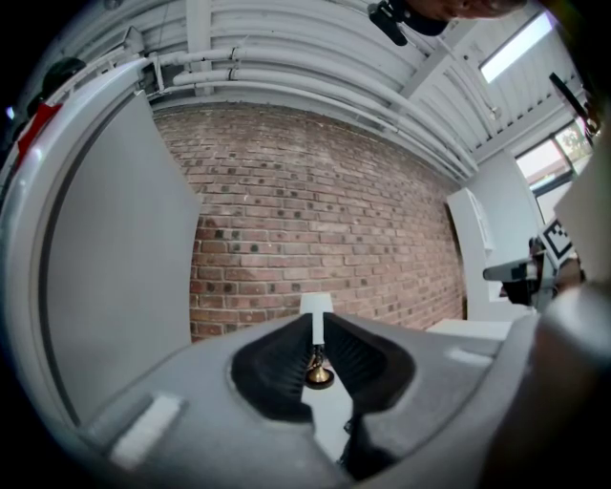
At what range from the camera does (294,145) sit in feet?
2.69

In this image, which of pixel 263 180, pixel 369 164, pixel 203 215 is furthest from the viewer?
pixel 369 164

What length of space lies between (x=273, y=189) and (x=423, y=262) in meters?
1.12

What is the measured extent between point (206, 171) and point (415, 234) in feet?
4.62

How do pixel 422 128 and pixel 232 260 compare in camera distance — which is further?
pixel 422 128

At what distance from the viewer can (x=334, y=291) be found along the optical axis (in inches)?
25.97

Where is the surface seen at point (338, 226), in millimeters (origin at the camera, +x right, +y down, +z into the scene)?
(139, -81, 755)

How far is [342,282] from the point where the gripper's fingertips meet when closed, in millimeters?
608

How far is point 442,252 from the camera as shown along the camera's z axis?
102.7 centimetres

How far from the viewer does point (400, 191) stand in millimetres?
1017

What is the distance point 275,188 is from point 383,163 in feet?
3.06

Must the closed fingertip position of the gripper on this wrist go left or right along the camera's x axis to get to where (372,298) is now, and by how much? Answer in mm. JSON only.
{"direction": "right", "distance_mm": 315}

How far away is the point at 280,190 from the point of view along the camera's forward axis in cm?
70.8

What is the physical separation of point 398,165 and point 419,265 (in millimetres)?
903

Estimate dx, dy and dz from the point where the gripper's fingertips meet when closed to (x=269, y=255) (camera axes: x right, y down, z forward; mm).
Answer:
(-195, 6, 506)

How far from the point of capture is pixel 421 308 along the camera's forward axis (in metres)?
0.80

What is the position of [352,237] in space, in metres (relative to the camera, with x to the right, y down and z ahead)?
(0.219, -0.025, 0.765)

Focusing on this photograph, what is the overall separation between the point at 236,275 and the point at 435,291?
134.2 centimetres

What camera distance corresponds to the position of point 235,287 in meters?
0.54

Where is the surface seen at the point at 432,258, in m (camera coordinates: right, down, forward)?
(0.967, 0.132, 0.957)

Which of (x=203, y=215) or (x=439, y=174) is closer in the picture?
(x=203, y=215)

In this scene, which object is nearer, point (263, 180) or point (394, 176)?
point (263, 180)

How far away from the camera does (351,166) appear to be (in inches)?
36.00

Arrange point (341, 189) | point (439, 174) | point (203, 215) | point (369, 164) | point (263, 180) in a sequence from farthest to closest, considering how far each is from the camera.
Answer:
1. point (439, 174)
2. point (369, 164)
3. point (341, 189)
4. point (263, 180)
5. point (203, 215)

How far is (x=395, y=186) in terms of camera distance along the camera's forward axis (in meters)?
1.01

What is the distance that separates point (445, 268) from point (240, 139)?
6.059ft

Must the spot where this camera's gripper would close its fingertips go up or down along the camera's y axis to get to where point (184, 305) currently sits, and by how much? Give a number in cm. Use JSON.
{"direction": "down", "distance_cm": 16.8}
